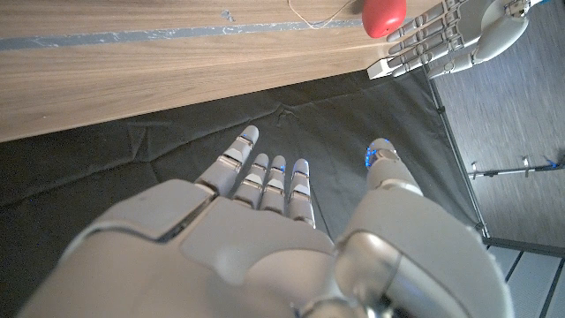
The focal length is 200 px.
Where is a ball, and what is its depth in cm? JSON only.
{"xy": [383, 14], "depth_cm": 34.4}
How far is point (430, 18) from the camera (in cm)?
37.2
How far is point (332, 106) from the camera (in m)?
0.707
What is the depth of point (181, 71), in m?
0.380
